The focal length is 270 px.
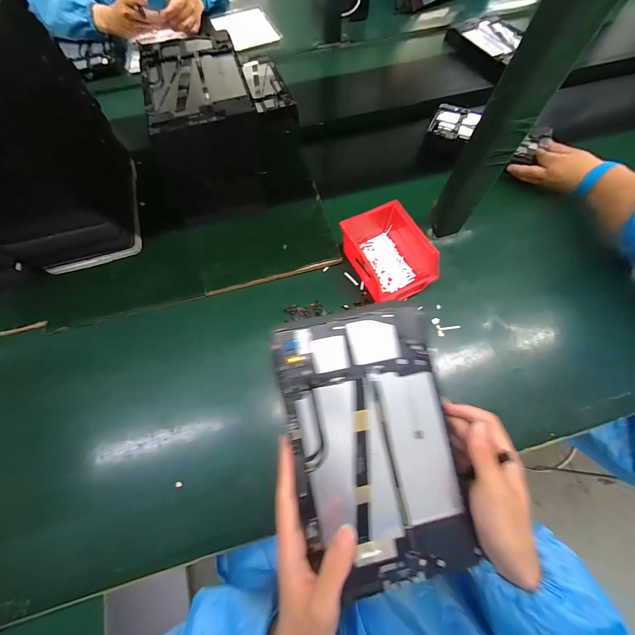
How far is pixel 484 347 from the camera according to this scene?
1.365 ft

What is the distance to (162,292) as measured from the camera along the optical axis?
20.24 inches

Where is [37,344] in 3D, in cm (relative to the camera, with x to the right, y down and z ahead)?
(-53.0, 5.1, 51.8)

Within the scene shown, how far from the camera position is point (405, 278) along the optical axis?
46.5cm

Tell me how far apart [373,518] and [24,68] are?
2.310ft

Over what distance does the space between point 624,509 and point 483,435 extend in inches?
48.52

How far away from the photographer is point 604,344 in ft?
1.60

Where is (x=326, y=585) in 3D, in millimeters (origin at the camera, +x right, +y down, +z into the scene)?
(7, 202, 206)

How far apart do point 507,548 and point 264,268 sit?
457 mm

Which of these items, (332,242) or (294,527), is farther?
(332,242)

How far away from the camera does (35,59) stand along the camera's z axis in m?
0.38

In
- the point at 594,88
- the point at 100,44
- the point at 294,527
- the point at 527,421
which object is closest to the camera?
the point at 294,527

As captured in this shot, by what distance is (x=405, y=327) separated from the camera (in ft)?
0.89

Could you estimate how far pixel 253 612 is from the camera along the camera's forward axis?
24.8cm

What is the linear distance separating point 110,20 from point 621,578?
2288mm

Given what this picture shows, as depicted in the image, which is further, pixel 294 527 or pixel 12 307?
pixel 12 307

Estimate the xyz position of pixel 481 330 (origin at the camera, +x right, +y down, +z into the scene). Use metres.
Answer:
(0.256, 0.020, 0.426)

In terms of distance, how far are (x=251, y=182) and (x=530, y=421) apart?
56.8 cm

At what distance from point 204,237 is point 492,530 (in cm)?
54.6

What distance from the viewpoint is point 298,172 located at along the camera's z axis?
1.872 ft

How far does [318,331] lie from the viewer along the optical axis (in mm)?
263

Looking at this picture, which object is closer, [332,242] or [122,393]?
[332,242]

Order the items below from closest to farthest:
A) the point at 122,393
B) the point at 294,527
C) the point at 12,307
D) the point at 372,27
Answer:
the point at 294,527 < the point at 12,307 < the point at 122,393 < the point at 372,27
